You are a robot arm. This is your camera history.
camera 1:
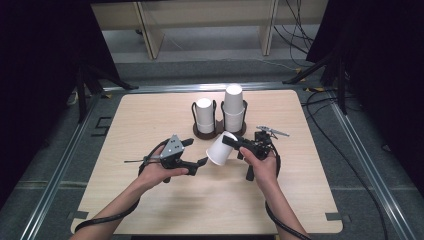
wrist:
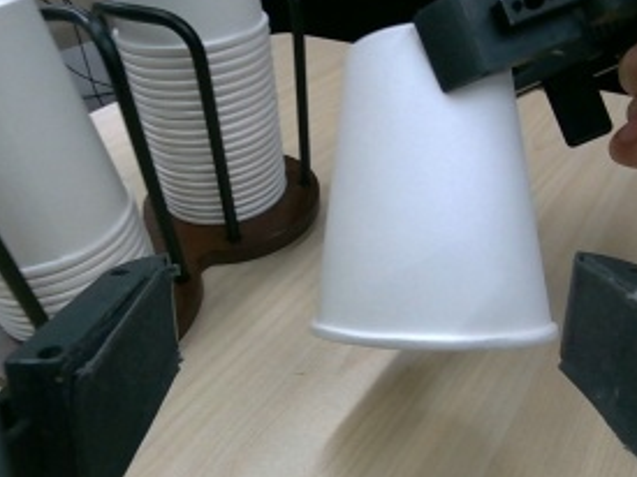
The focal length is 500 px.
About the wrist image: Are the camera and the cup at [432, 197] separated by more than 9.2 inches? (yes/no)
no
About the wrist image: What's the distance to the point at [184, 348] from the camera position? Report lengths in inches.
9 inches
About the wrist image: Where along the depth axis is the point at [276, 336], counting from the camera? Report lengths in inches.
9 inches
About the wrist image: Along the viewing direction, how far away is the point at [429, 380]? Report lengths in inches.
8 inches
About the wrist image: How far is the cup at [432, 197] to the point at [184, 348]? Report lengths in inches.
6 inches
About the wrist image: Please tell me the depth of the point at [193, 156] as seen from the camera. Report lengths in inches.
10 inches
